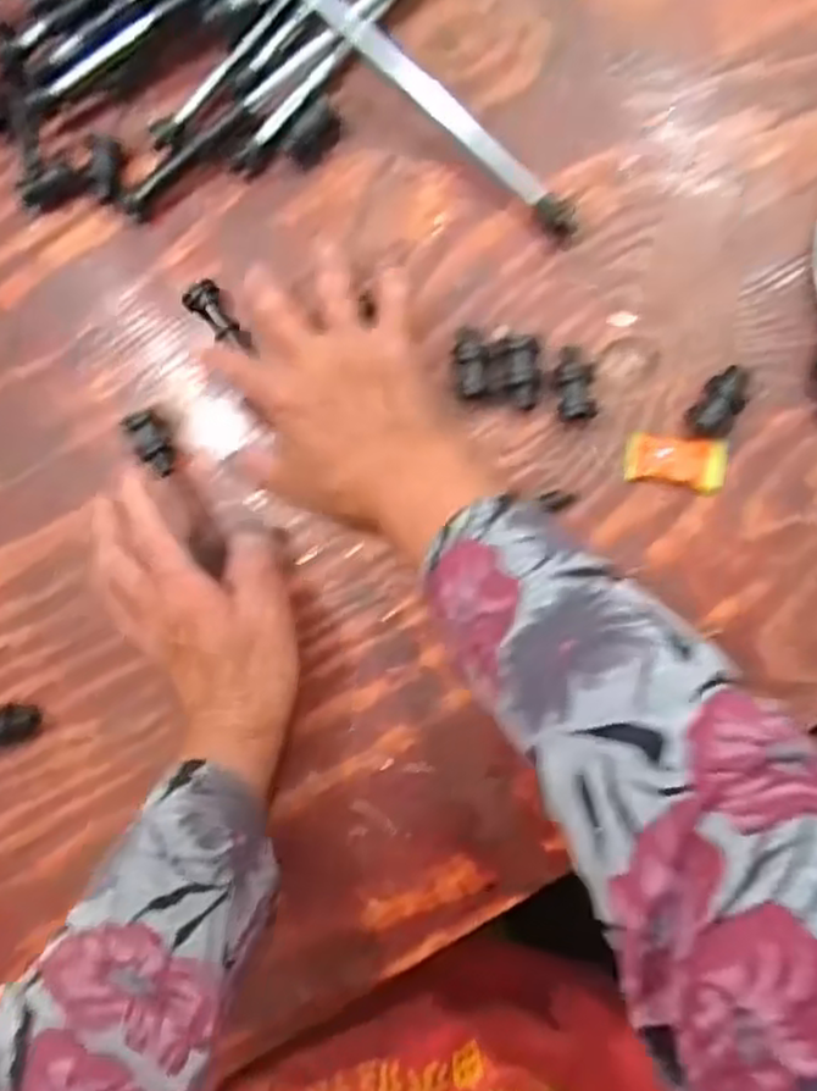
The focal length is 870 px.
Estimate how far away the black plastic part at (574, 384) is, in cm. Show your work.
Edges: (571, 346), (576, 422)
Physical size ~ 4.1 cm
Size in the image = sqrt((576 - 571)**2 + (422 - 346)**2) = 76 px
Depth = focal length * physical size / size in the image = 870 * 4.1 / 76 = 46.9 cm
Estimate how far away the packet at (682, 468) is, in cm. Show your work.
Edges: (623, 459), (727, 468)
Physical size ~ 5.4 cm
Size in the image = sqrt((727 - 623)**2 + (468 - 459)**2) = 104 px
Depth = focal length * physical size / size in the image = 870 * 5.4 / 104 = 45.2 cm
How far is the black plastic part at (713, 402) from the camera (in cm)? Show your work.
Edges: (744, 367), (696, 438)
Physical size ~ 4.4 cm
Size in the image = sqrt((744 - 696)**2 + (438 - 367)**2) = 86 px
Depth = focal length * physical size / size in the image = 870 * 4.4 / 86 = 44.5 cm
